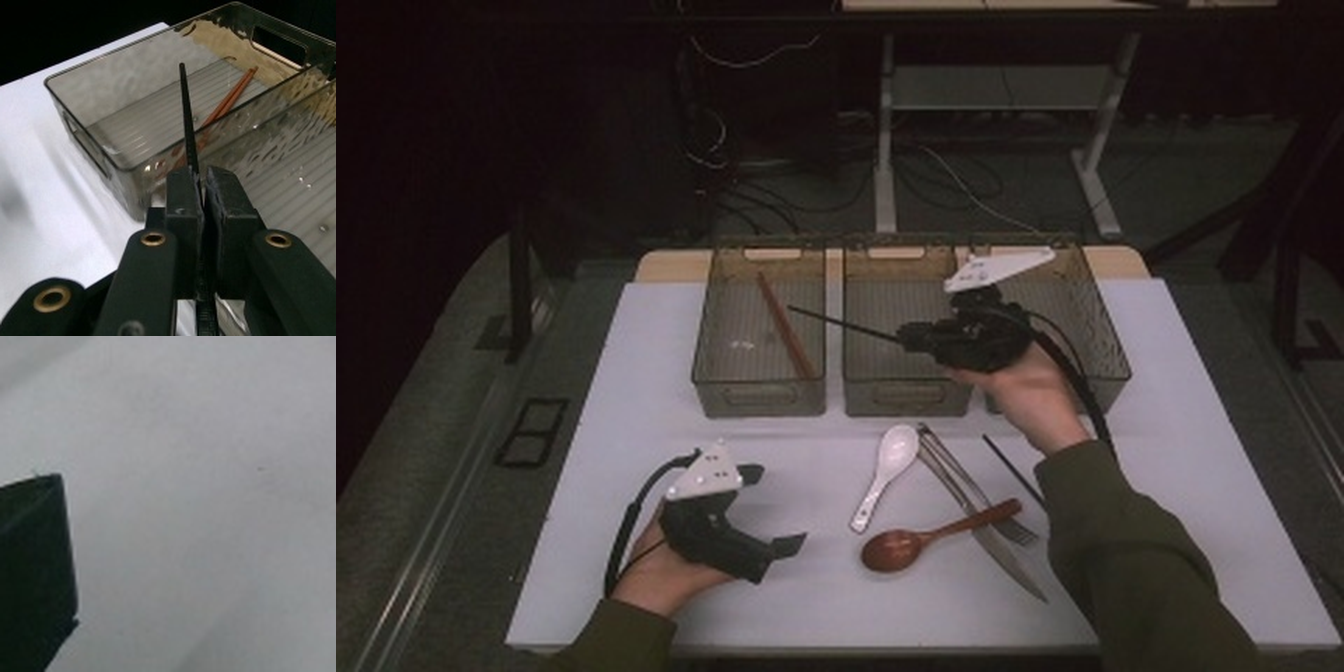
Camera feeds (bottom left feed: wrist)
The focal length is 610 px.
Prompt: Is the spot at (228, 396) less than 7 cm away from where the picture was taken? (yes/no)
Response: No.

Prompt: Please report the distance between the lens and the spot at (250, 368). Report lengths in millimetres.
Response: 176 mm.

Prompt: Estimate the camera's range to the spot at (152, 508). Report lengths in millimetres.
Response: 151 mm.

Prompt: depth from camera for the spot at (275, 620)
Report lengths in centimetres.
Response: 13.3 cm.

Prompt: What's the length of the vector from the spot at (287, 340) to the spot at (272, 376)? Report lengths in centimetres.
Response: 1.7 cm.

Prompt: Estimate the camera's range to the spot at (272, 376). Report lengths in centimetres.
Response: 17.4 cm.

